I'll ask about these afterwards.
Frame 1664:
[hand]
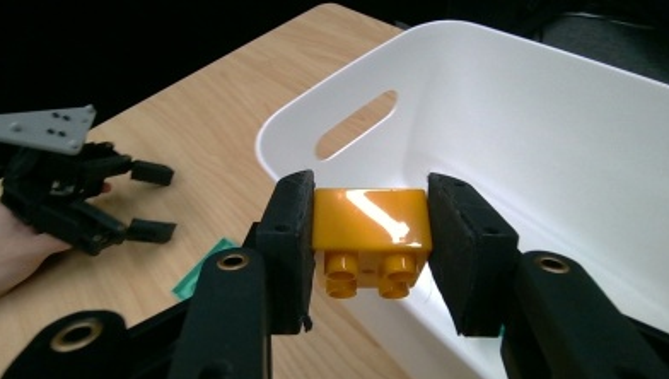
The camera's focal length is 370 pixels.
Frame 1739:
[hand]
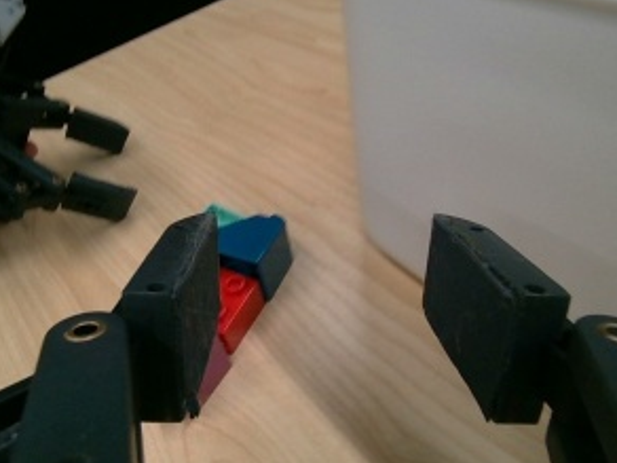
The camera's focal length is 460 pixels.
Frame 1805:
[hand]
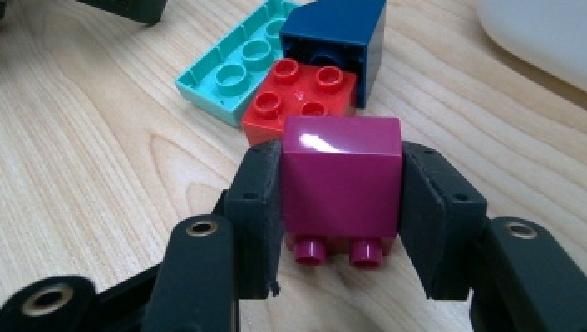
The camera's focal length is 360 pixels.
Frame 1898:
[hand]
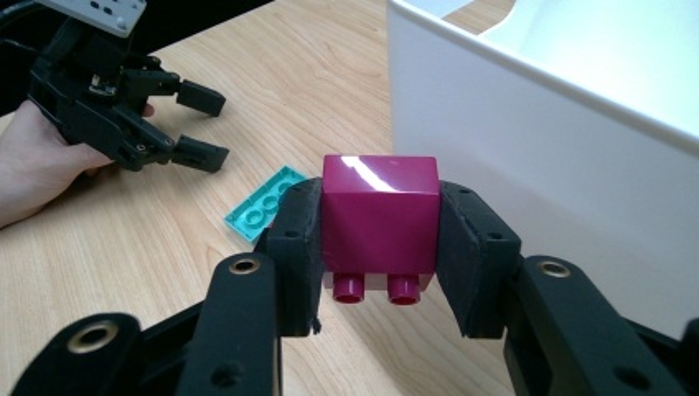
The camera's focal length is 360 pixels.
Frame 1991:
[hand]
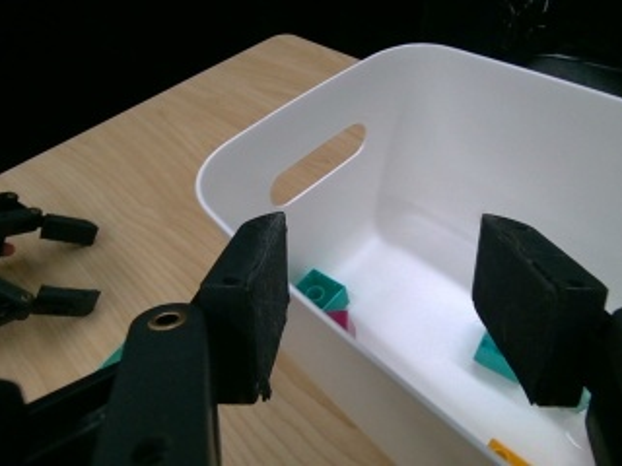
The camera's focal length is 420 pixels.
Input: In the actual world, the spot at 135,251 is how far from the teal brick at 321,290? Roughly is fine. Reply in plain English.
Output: Estimated: 19 cm.
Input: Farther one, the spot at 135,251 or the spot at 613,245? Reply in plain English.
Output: The spot at 135,251, by depth.
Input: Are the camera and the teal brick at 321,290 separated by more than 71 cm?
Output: no
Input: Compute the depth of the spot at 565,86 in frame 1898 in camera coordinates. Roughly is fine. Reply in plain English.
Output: Maybe 10 cm.
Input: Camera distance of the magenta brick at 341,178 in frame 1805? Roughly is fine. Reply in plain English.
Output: Depth: 9 cm.
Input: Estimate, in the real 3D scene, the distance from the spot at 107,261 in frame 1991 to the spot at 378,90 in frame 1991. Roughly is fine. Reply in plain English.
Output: The distance is about 27 cm.
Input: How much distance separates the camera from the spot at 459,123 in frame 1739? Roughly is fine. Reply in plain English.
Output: The spot at 459,123 in frame 1739 sits about 14 cm away.
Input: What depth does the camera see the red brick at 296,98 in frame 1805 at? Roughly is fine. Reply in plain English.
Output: The depth is 12 cm.
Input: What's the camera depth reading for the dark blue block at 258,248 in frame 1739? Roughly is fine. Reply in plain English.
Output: Its depth is about 22 cm.
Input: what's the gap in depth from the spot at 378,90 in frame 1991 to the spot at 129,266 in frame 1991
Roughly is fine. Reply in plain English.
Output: by 11 cm
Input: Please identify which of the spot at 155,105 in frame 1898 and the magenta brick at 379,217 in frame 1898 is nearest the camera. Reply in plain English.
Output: It looks like the magenta brick at 379,217 in frame 1898 is nearer.
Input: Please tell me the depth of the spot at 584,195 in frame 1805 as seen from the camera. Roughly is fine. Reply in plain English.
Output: 11 cm, roughly.
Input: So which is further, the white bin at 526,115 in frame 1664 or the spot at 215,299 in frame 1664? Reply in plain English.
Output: It's the white bin at 526,115 in frame 1664.
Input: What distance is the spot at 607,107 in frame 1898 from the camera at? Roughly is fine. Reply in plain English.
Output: It's roughly 9 cm from the lens.
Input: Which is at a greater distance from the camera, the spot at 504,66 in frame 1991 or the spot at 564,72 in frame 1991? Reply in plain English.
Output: The spot at 564,72 in frame 1991 is farther.
